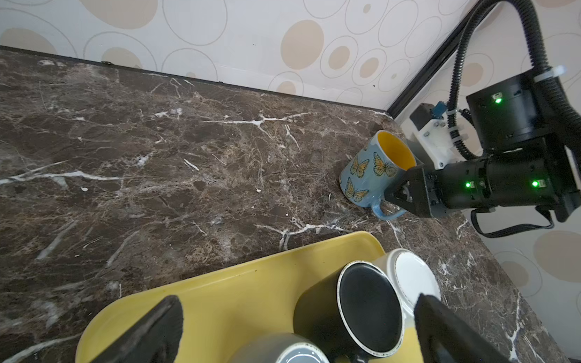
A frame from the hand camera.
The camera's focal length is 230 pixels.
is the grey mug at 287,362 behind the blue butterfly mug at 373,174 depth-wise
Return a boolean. False
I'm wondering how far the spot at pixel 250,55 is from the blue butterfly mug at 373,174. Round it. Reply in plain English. Close to 14 in.
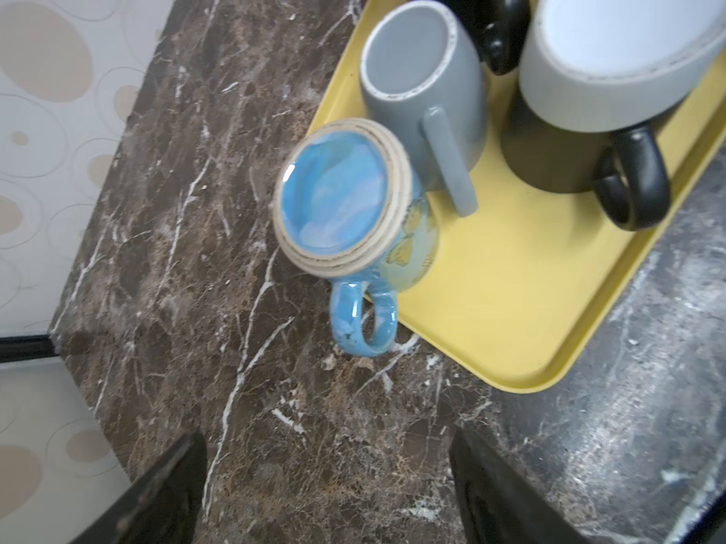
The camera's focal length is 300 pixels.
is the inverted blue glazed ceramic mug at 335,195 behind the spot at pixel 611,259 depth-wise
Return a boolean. False
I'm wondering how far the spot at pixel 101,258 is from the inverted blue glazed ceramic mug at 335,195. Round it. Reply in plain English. Close to 19 in.
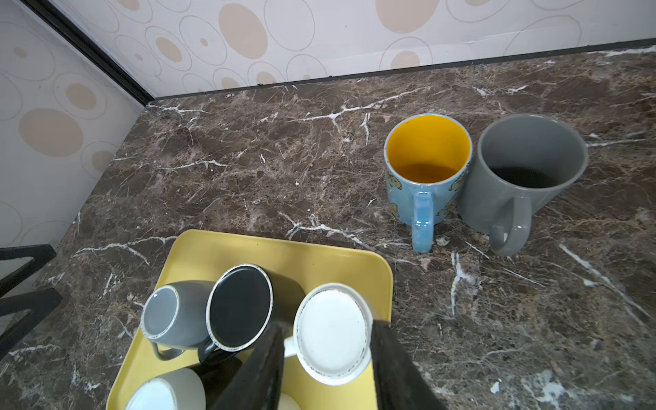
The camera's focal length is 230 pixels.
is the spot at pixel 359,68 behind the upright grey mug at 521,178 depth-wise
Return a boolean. True
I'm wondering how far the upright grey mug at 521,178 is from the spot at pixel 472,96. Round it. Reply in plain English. Close to 7 in.
